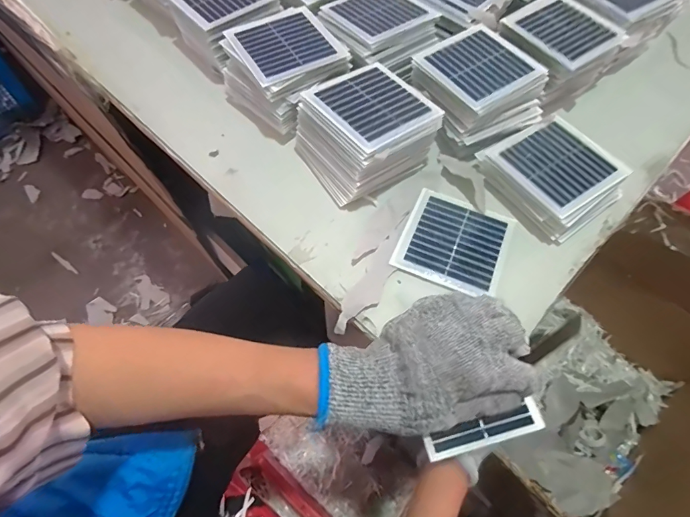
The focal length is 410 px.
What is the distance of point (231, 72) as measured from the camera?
0.430 meters

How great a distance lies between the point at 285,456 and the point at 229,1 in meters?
0.825

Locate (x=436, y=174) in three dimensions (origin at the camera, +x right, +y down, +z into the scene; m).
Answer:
(0.093, -0.084, 0.413)

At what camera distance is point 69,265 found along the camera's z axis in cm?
123.6

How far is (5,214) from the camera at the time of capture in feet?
4.378

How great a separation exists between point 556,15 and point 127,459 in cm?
61.1

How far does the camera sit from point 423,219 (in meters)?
0.388

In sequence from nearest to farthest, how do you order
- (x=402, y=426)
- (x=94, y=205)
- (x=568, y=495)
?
1. (x=402, y=426)
2. (x=568, y=495)
3. (x=94, y=205)

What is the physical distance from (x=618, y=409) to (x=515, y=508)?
1.234 feet

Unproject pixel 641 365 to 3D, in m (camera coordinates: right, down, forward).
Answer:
(0.728, 0.264, 0.988)

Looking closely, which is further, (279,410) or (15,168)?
(15,168)

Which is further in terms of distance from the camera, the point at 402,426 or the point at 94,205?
the point at 94,205

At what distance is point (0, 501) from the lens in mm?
237

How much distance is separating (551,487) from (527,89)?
31.73 inches

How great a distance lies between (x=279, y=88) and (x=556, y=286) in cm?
31.3

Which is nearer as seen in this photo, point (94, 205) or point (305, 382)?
point (305, 382)

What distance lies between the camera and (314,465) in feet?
2.788

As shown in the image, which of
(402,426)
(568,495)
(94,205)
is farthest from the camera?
(94,205)

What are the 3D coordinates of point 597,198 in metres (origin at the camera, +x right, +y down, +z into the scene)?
(0.230, -0.054, 0.369)

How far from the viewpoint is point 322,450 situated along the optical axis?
0.869m

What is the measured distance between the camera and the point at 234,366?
27.5cm

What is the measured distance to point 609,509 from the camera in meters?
0.820

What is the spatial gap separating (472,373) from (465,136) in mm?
241
